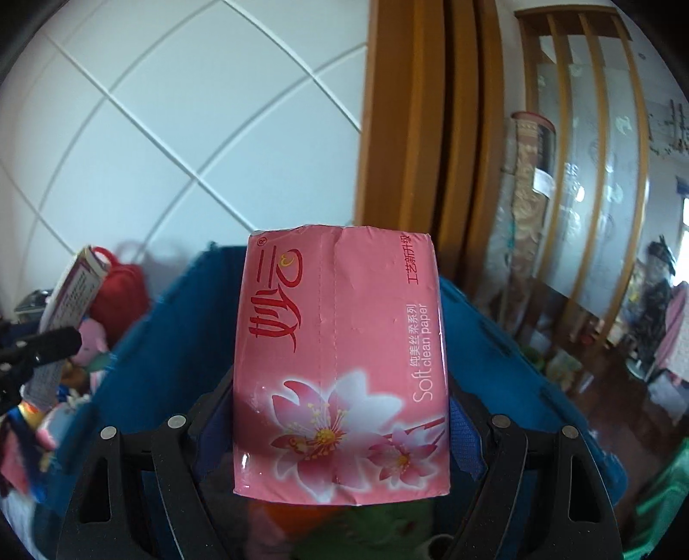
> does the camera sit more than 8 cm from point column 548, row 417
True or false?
True
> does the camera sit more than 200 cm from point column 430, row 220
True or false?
False
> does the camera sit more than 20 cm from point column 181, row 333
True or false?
True
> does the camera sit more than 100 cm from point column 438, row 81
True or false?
False
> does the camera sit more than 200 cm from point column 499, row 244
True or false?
False
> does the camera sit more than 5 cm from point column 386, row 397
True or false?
True
